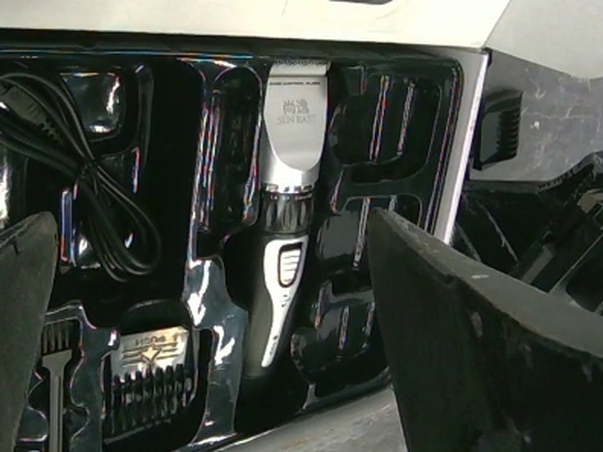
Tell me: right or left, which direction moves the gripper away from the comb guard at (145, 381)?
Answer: right
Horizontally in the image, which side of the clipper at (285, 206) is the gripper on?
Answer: left
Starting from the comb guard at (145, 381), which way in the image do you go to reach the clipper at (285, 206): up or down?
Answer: up
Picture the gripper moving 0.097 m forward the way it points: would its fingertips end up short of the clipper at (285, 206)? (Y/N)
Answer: N
